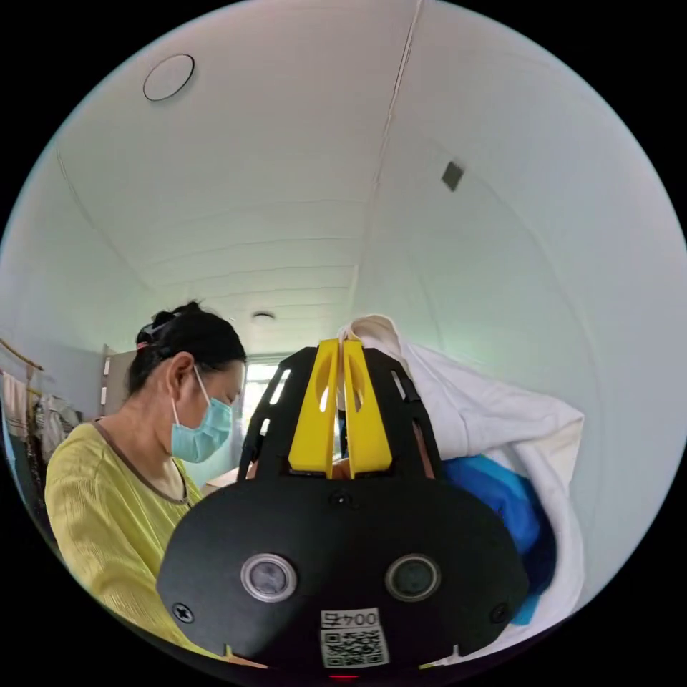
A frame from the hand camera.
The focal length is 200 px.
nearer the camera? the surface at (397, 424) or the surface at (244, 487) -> the surface at (244, 487)
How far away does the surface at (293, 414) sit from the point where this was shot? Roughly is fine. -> 7 cm
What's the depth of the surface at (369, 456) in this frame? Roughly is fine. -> 6 cm
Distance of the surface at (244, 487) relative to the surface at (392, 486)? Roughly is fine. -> 4 cm
